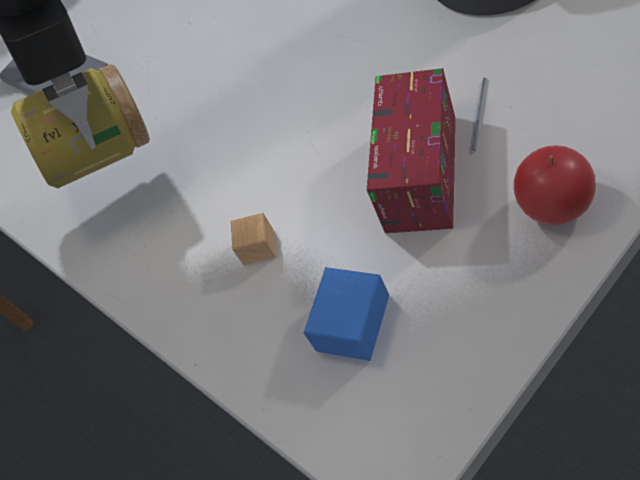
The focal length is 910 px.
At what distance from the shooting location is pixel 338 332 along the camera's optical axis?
2.402ft

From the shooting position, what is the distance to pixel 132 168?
945 millimetres

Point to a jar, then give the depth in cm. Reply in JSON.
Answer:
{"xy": [66, 140], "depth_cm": 78.3}

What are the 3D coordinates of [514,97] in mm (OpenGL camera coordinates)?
(183, 134, -854)

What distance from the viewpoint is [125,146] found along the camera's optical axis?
2.661 ft

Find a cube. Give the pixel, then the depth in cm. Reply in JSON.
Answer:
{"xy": [253, 239], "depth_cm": 81.4}

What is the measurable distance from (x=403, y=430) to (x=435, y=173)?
0.209m

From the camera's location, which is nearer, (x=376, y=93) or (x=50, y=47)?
(x=50, y=47)

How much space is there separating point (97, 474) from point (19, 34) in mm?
1175

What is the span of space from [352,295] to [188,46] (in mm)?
417

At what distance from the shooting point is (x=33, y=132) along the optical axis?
776 mm

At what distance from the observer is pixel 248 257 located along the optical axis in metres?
0.830

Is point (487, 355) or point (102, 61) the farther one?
point (102, 61)

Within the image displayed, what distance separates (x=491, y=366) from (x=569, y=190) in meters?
0.154

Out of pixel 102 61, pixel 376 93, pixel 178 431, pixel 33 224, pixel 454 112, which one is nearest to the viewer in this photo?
pixel 376 93

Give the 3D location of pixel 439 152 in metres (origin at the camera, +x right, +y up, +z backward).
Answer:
(0.100, 0.073, -0.756)

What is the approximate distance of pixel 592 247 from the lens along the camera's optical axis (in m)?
0.752

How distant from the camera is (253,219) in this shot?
2.709 ft

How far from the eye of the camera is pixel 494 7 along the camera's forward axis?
90.0 centimetres
